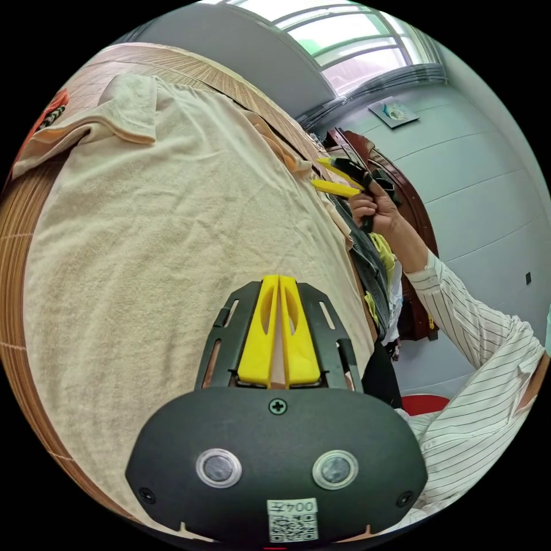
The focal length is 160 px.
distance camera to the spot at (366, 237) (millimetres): 635
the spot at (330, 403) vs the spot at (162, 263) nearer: spot at (330, 403)
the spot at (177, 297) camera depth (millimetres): 112
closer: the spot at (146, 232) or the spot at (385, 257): spot at (146, 232)
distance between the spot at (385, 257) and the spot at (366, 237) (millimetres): 135
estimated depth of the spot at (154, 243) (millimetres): 107
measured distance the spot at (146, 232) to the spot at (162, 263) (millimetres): 31
